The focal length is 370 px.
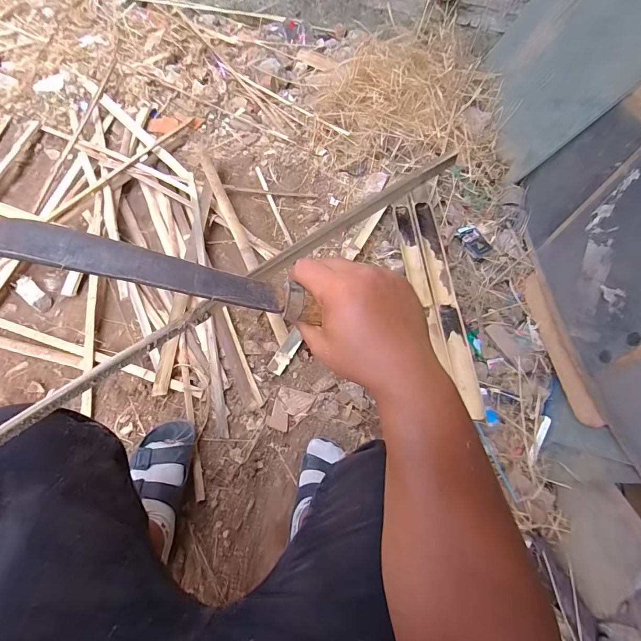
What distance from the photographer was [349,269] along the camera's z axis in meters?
0.280

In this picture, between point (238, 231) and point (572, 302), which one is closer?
point (572, 302)

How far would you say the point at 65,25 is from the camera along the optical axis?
145.3 cm

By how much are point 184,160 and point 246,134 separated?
237 mm

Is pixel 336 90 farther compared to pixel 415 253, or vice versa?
pixel 336 90

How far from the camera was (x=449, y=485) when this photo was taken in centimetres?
25.5

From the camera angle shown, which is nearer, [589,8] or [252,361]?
[252,361]

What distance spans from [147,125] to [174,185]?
315 mm

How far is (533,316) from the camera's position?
972mm

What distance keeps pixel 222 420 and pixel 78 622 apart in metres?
0.480

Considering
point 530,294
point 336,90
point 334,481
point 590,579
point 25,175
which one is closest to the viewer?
point 334,481

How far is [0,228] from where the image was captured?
24.4 centimetres

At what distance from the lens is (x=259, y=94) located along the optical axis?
1364 mm

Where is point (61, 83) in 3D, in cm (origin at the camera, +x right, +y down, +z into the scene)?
(-91.7, -83.8, 131.3)

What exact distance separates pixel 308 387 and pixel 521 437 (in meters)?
0.493

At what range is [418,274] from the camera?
1.007 meters

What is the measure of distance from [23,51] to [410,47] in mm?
1415

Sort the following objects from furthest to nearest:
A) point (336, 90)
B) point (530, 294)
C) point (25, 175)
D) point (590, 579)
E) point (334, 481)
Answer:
point (336, 90) → point (25, 175) → point (530, 294) → point (590, 579) → point (334, 481)

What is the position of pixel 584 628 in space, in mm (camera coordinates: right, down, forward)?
(481, 561, 676)

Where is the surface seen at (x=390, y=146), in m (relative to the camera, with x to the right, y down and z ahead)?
(0.242, -0.600, 1.284)

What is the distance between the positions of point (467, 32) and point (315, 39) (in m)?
0.657

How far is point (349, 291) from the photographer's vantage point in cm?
27.2

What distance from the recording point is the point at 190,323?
343mm
